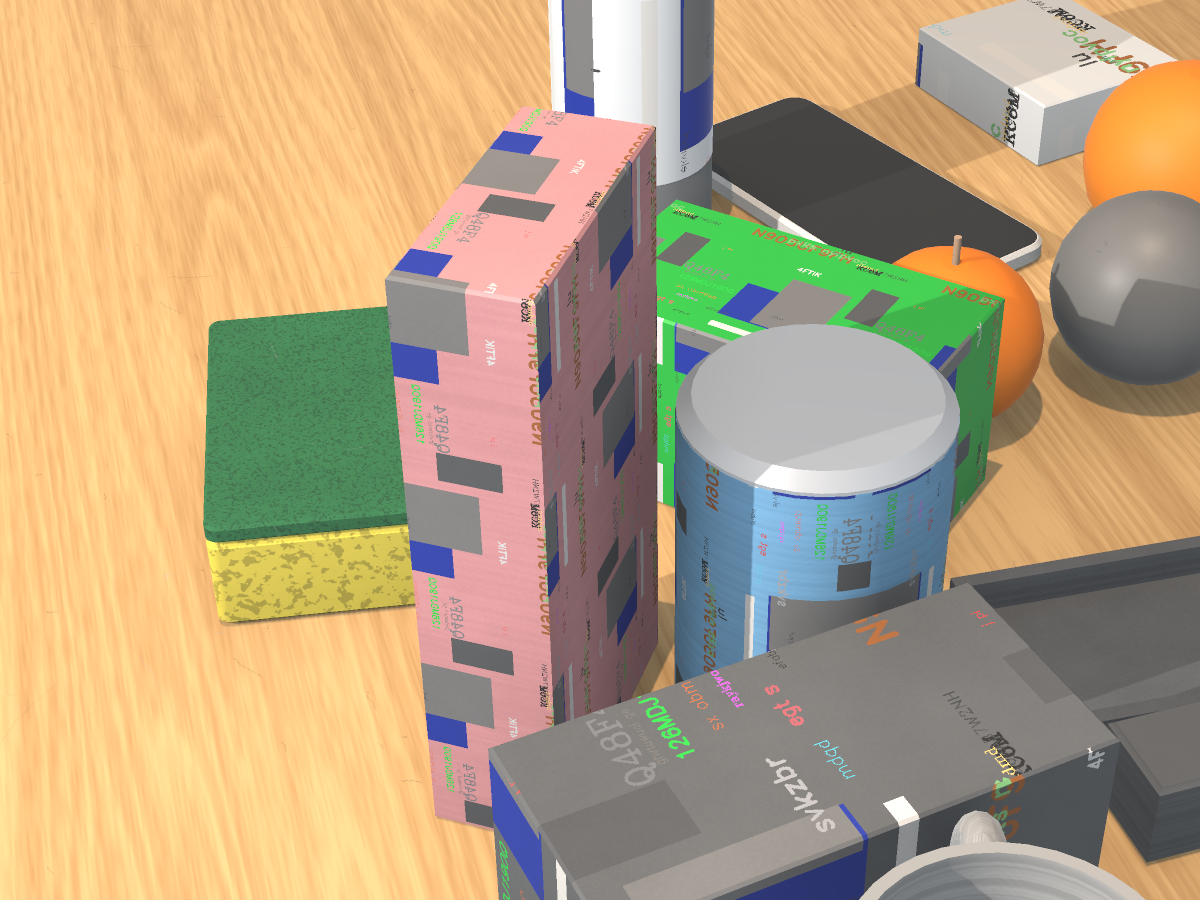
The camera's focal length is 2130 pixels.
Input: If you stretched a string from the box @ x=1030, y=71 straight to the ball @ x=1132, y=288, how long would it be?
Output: 20.2 cm
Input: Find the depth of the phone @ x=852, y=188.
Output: 84.1 cm
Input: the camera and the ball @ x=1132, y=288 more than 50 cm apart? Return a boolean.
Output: true
